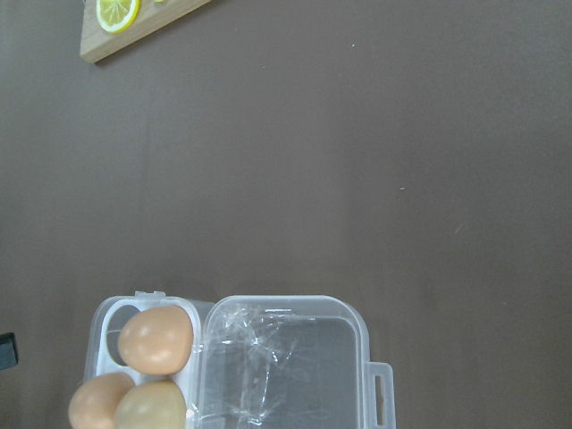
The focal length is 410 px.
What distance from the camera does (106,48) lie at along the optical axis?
0.431m

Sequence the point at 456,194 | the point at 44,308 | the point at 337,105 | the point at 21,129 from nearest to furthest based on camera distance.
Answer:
1. the point at 456,194
2. the point at 337,105
3. the point at 44,308
4. the point at 21,129

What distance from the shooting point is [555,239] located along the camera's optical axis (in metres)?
0.203

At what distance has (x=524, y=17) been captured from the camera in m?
0.235

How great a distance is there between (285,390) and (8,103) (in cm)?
53.2

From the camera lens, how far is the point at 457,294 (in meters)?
0.220

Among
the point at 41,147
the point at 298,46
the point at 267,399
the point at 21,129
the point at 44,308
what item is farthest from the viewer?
the point at 21,129

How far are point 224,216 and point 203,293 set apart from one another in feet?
0.194

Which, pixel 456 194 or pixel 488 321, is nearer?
pixel 488 321

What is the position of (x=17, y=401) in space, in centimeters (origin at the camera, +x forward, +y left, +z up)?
(39.0, 25.6, -17.9)

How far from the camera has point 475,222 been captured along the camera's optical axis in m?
0.224

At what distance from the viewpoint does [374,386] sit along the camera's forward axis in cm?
22.0

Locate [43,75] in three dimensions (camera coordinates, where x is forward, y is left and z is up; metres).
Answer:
(0.509, 0.301, 0.170)

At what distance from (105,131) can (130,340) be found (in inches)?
9.73

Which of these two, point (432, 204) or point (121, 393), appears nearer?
point (432, 204)

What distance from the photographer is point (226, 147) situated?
1.076 ft

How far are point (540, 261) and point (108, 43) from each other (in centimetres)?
42.8

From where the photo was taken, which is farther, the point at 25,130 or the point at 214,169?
the point at 25,130

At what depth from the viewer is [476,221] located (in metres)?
0.223

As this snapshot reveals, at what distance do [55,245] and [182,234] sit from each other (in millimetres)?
172

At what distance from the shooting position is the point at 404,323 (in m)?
0.230

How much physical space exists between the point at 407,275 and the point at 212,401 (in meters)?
0.141

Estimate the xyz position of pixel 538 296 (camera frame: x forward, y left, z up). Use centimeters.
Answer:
(20.1, -12.3, -4.1)
